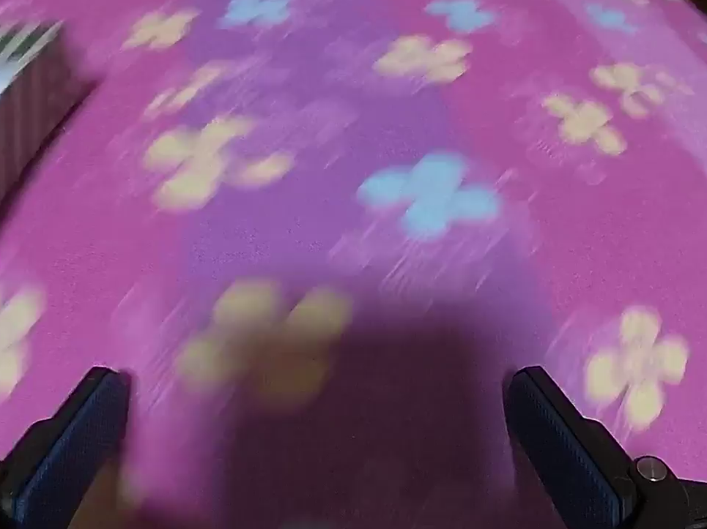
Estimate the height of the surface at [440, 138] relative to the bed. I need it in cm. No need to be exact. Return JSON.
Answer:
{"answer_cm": 0}
